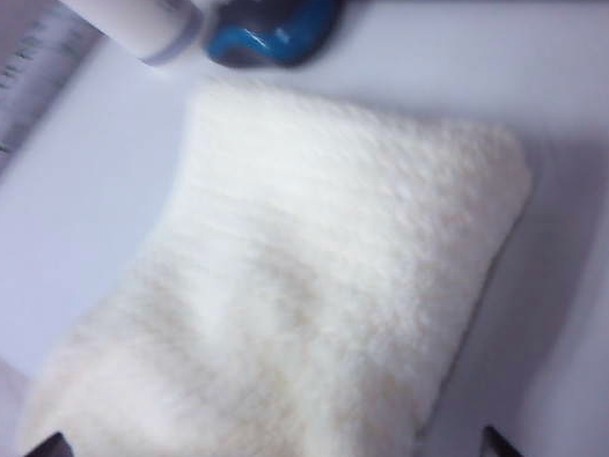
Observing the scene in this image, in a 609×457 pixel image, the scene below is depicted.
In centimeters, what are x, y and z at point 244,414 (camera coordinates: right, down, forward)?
(-1.9, 5.9, 16.7)

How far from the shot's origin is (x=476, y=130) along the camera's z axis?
0.576 feet

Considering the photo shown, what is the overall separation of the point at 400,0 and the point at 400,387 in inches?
8.26

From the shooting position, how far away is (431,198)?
164 millimetres

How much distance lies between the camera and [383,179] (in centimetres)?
17.4

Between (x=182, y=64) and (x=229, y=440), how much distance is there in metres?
0.284

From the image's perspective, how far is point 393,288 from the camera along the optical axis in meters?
0.161

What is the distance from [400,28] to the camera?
26.6 cm

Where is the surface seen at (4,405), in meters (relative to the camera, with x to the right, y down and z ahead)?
(-0.172, 0.101, 0.310)

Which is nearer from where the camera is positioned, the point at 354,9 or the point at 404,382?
the point at 404,382

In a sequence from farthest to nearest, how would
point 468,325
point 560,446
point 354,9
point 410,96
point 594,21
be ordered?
point 354,9
point 410,96
point 594,21
point 468,325
point 560,446

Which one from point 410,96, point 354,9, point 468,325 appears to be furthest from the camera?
point 354,9

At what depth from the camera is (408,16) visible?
10.55 inches

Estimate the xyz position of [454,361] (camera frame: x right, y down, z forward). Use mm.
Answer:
(49, 44, 171)

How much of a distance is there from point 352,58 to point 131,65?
21.8cm

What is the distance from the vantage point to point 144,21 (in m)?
0.345

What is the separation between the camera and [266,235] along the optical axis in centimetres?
20.2

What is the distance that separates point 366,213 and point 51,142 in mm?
342

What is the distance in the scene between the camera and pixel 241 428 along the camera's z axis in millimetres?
165

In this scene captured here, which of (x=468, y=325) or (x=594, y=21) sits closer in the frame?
(x=468, y=325)

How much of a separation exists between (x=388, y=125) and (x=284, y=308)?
0.074m

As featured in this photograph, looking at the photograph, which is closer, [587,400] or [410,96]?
[587,400]

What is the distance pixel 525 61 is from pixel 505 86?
0.043ft
